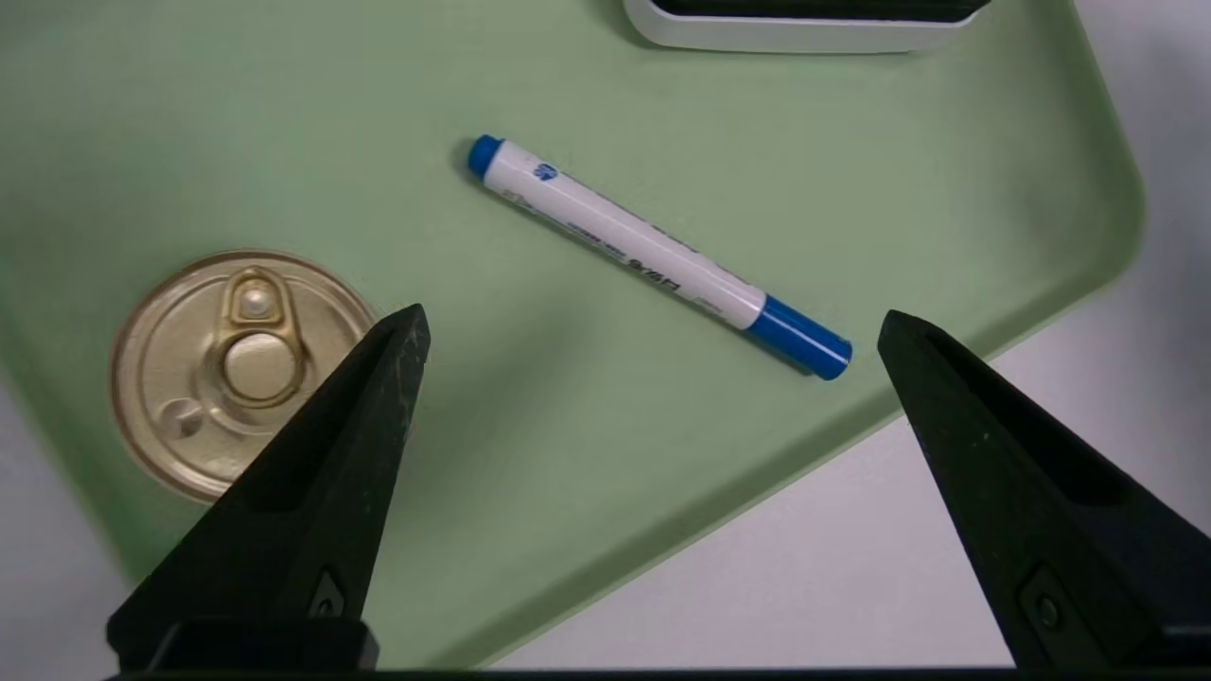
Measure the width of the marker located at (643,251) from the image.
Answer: Around 1.5 centimeters, I'd say.
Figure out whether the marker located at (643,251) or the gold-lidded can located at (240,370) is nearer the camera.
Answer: the gold-lidded can
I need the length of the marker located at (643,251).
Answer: About 14.4 centimeters, I think.
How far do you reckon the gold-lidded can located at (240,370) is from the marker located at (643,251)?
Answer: Roughly 12.0 centimeters.
